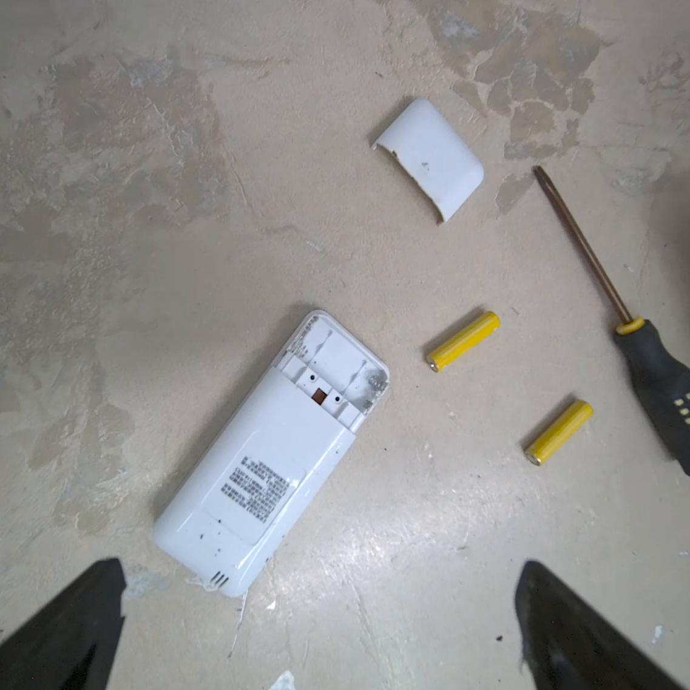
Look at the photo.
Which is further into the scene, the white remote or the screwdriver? screwdriver
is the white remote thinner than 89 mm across Yep
